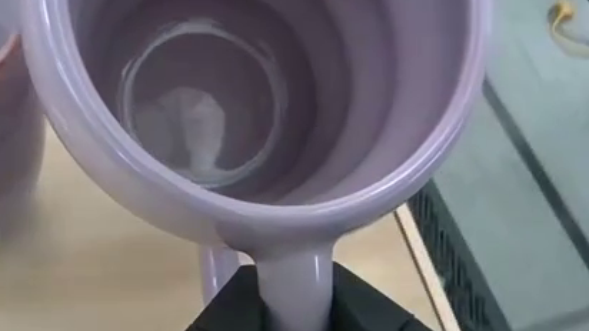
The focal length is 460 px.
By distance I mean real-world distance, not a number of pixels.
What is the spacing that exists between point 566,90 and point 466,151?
29.87 inches

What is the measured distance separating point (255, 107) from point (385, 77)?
42 millimetres

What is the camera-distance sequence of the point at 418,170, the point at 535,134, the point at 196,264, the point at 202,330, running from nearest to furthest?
the point at 202,330 < the point at 418,170 < the point at 196,264 < the point at 535,134

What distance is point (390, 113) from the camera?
121 mm

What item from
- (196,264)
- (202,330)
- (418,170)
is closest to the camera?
(202,330)

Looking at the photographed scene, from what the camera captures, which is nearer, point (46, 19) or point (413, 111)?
point (46, 19)

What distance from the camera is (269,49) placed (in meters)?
0.147

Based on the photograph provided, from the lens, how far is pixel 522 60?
221.9cm

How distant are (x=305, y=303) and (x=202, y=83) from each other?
85 mm

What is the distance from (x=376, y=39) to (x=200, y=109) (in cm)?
5.5

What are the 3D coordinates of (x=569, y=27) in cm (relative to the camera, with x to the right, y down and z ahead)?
(134.1, -67.2, 251.5)

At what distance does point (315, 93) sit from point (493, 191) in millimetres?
1673

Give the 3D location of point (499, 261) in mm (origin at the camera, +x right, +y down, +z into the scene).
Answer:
(631, 303, 1505)

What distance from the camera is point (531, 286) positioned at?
149.0 cm

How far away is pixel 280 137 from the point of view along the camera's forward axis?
0.489 feet

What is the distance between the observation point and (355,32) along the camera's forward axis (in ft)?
0.438

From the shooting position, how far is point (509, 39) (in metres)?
2.289

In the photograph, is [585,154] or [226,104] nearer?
[226,104]

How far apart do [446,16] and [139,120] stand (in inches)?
3.42

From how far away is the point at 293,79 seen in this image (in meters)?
0.148

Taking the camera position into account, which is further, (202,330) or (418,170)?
(418,170)

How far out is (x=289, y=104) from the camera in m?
0.149

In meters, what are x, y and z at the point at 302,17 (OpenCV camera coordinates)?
(0.002, -0.043, 0.141)
